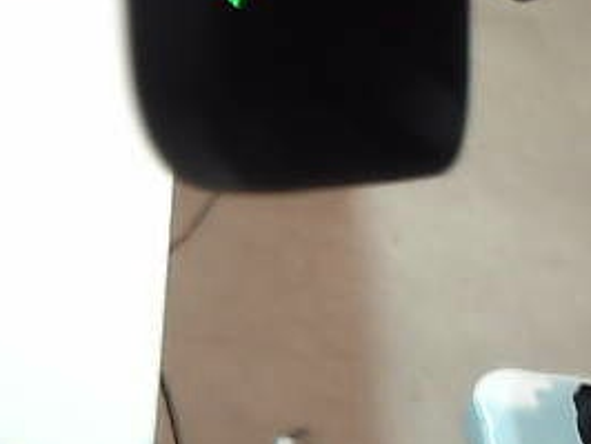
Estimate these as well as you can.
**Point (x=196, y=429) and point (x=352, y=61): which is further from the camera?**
point (x=196, y=429)

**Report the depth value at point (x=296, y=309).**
1.62 metres

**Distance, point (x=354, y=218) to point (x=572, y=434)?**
1.30 metres

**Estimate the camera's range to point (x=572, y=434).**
0.54 metres

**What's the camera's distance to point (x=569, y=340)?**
1.76 metres

